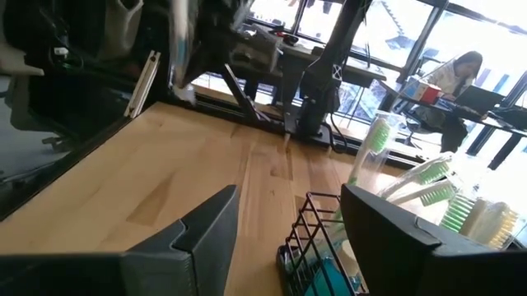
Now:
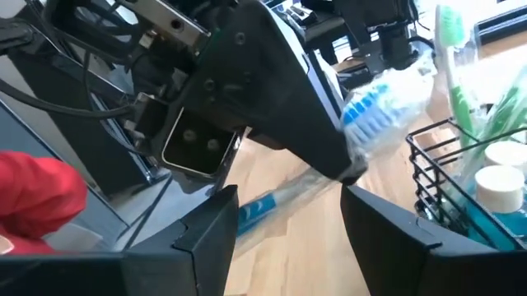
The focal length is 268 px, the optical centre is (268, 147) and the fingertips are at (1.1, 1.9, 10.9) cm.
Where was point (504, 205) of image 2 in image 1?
[351, 270]
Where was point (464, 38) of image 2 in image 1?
[380, 149]
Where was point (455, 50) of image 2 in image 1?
[370, 153]
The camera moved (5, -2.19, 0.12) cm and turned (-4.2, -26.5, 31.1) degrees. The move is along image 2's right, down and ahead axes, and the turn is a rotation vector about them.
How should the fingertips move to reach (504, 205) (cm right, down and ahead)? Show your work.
Match in image 1: (351, 270)
Lens distortion: small
With the camera's turn undone = (351, 270) rotated by (4.2, 26.5, -31.1) degrees = (588, 168)
Parallax in x = 588 - 504 = 84 px
Pixels from centre = 588 - 268 = 320 px
Depth = (focal length × move right - pixels from centre × move ahead) / parallax = (268 × 5 - 320 × 0.12) / 84 = (1340 - 38.4) / 84 = 1301.6 / 84 = 15.5 cm
Right of the camera ≈ 13.8 cm
Down from the camera ≈ 3.4 cm
From the fingertips = (right, down, depth) - fingertips = (13.8, 3.4, 15.5) - (1.1, 1.9, 10.9) = (12.7, 1.5, 4.6) cm
Is that point where the fingertips would close? no
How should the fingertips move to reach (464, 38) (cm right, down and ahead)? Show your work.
Match in image 1: (380, 149)
Lens distortion: small
With the camera's turn undone = (380, 149) rotated by (4.2, 26.5, -31.1) degrees = (542, 3)
Parallax in x = 542 - 464 = 78 px
Pixels from centre = 542 - 268 = 274 px
Depth = (focal length × move right - pixels from centre × move ahead) / parallax = (268 × 5 - 274 × 0.12) / 78 = (1340 - 32.88) / 78 = 1307.12 / 78 = 16.8 cm
Right of the camera ≈ 12.4 cm
Down from the camera ≈ -7.0 cm
From the fingertips = (right, down, depth) - fingertips = (12.4, -7.0, 16.8) - (1.1, 1.9, 10.9) = (11.3, -8.9, 5.9) cm
Is that point where the fingertips would close? no
